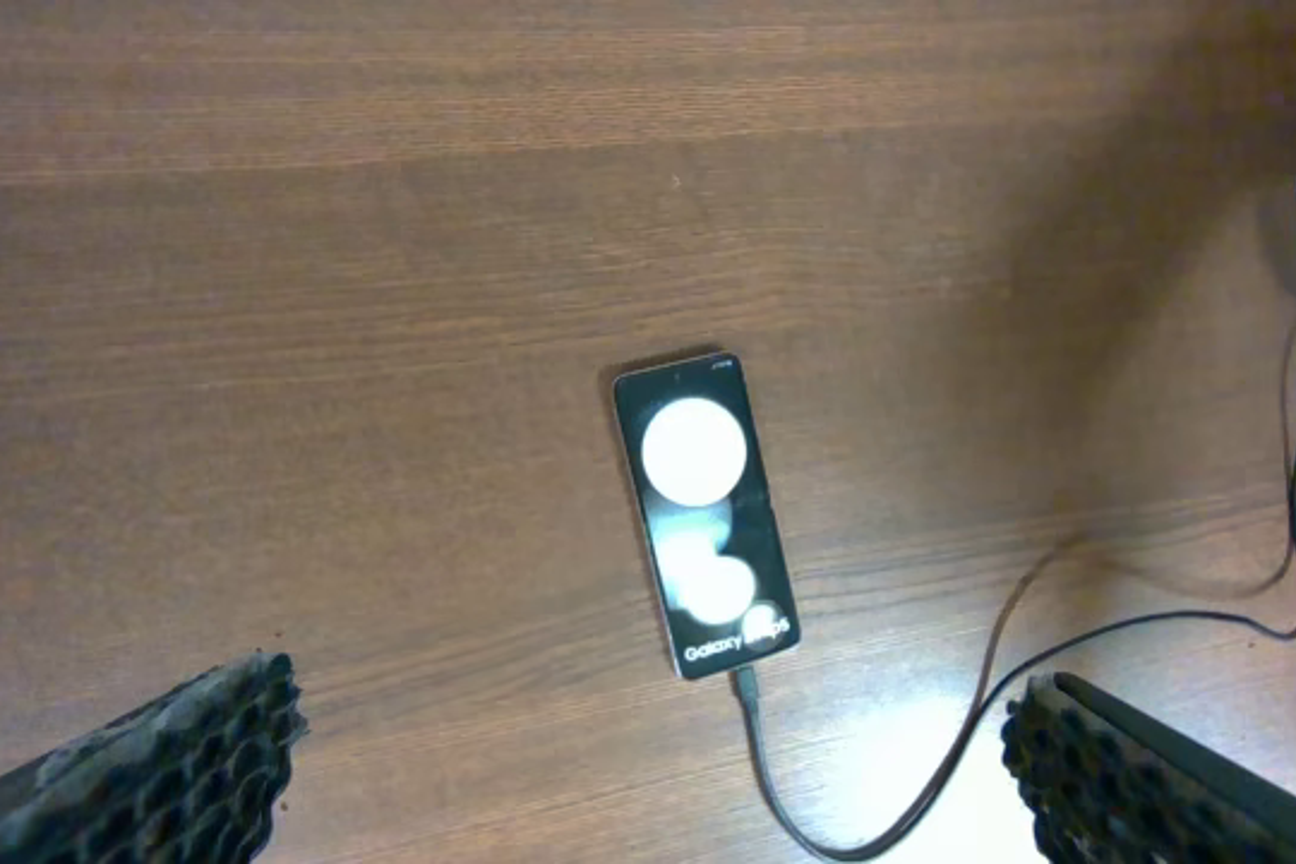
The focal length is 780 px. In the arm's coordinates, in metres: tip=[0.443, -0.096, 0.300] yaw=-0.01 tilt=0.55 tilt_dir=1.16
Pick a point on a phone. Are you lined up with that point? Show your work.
Phone: pixel (682, 399)
Going straight down, the gripper lands at: (527, 528)
Gap right in the picture ≈ 0.078 m
Gap up in the picture ≈ 0.067 m
Picture right, in the arm's axes = (cos(yaw), sin(yaw)) = (cos(-0.01), sin(-0.01)) = (1.000, -0.010)
Picture up, in the arm's axes = (-sin(yaw), cos(yaw)) = (0.010, 1.000)
Move = gap right × picture right + gap up × picture up = 0.078 × (1.000, -0.010) + 0.067 × (0.010, 1.000) = (0.079, 0.066) m
Goal = tip + move = (0.443, -0.096) + (0.079, 0.066) = (0.522, -0.030) m
Distance to move = √(0.079² + 0.066²) = 0.103 m
Lined up (within 0.02 m)? 0.103 ≥ 0.02, so no
